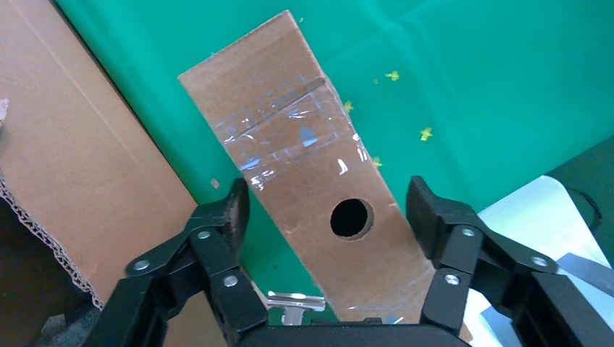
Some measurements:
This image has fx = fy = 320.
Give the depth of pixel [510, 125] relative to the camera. around 14.8 inches
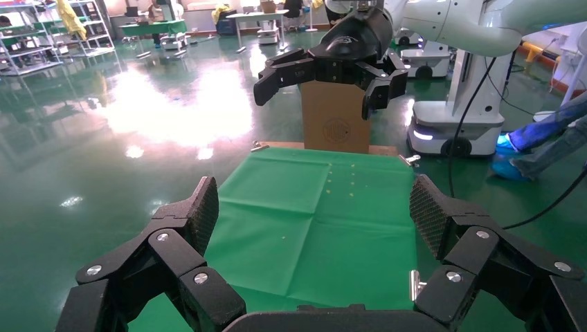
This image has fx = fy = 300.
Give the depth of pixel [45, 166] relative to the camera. around 101.3 inches
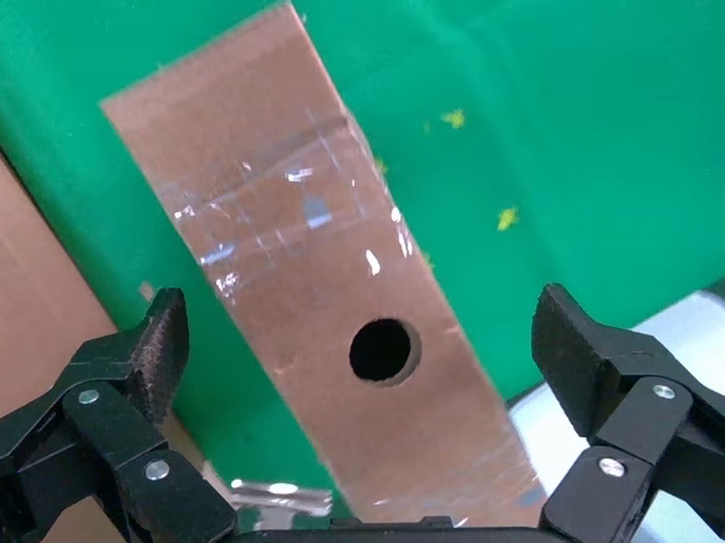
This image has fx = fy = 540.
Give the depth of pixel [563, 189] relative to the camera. around 15.7 inches
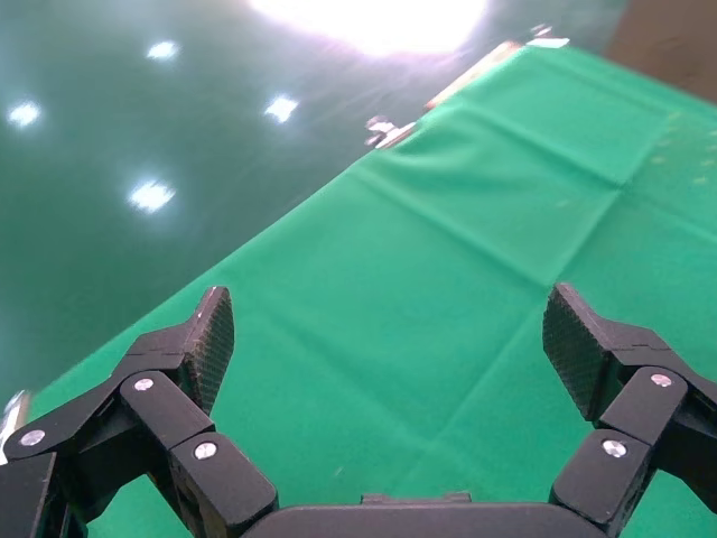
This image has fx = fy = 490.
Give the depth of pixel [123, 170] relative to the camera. around 24.6 inches
